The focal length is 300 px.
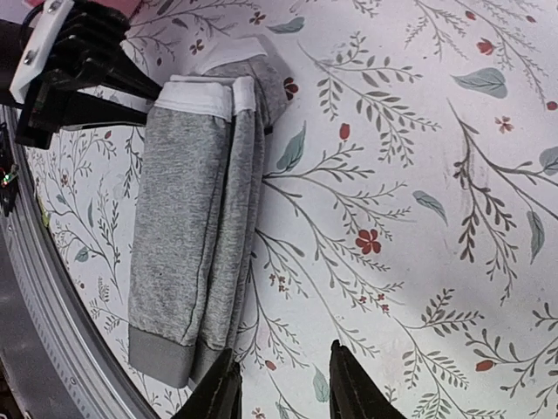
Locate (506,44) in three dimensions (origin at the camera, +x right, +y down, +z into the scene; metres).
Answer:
(0.135, -0.098, 0.123)

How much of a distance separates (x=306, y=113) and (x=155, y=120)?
95 millimetres

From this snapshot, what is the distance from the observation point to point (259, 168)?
0.17 meters

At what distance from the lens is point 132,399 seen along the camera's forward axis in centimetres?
23.7

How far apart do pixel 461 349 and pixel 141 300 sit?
0.642ft

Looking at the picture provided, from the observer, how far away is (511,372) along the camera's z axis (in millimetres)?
116

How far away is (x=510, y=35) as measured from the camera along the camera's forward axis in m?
0.12

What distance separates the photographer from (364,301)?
0.502 feet

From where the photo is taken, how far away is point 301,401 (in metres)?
0.16

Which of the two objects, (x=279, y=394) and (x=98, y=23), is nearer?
(x=98, y=23)

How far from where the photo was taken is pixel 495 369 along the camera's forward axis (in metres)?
0.12

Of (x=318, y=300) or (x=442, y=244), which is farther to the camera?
(x=318, y=300)

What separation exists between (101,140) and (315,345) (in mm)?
258

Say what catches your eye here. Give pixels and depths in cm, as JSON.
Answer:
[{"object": "darker waistband", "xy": [161, 353], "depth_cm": 16.6}]

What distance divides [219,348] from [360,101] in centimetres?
16.9

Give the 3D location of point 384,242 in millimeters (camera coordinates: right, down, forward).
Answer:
(55, 18, 151)

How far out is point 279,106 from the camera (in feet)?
0.57

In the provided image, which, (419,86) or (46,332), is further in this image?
(46,332)
